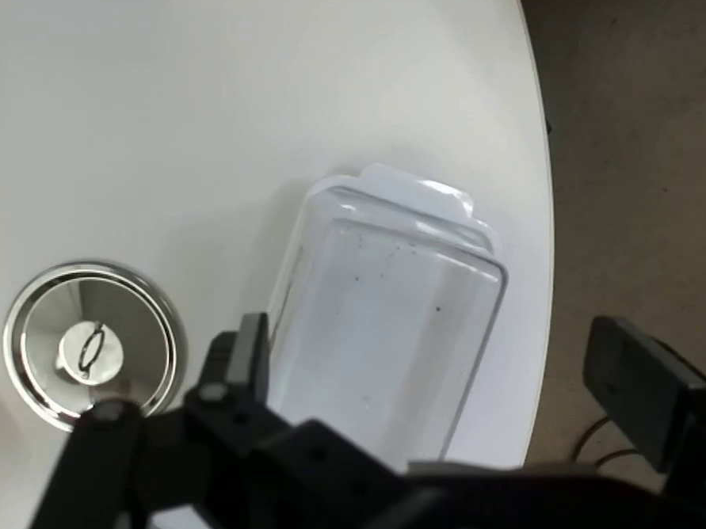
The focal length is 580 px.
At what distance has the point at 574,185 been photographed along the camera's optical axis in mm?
1087

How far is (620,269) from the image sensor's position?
111.4 cm

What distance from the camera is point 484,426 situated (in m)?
0.321

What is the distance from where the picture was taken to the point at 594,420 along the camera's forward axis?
1171 mm

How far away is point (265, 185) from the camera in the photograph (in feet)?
0.988

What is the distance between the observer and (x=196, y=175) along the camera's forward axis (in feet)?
0.983

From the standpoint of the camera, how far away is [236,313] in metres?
0.312

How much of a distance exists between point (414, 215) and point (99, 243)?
0.552ft

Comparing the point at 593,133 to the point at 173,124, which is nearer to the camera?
the point at 173,124

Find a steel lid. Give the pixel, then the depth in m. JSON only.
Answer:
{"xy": [93, 348], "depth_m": 0.311}

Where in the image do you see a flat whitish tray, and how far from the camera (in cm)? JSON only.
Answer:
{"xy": [418, 192], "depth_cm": 30.0}

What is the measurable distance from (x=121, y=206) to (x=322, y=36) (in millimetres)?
136

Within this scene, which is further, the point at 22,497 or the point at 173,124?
the point at 22,497

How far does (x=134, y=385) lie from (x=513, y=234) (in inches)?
8.67

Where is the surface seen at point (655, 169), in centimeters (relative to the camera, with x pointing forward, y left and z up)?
(107.9, -53.9, 17.1)

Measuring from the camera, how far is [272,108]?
0.295 metres

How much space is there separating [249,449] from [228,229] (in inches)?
8.68

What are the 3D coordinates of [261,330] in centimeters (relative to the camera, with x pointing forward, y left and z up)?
(14.2, 2.3, -1.6)

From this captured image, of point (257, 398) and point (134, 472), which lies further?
point (257, 398)
